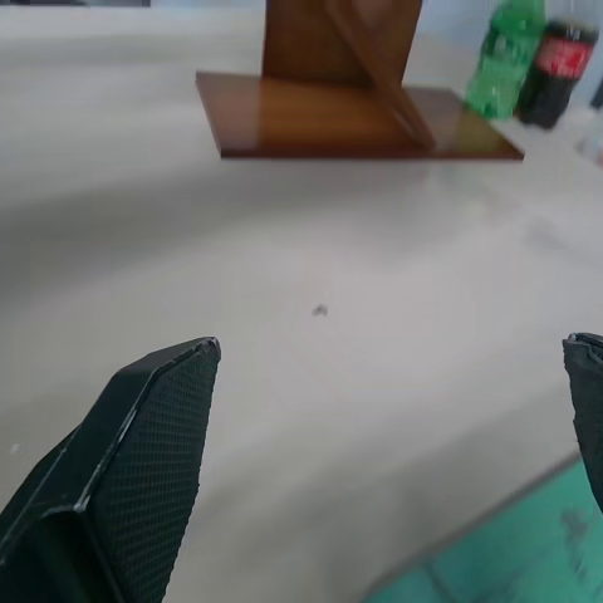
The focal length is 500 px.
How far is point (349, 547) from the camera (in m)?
0.183
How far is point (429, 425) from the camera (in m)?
0.231
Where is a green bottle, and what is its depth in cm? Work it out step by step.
Position in the image: (511, 40)
Edges: (481, 47), (530, 64)
Apparent size = √((530 - 481)² + (64 - 47)²) = 52 px
Real size ≈ 5.4 cm
Distance = focal length × real size / apparent size = 500 × 5.4 / 52 = 51.9 cm
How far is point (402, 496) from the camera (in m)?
0.202
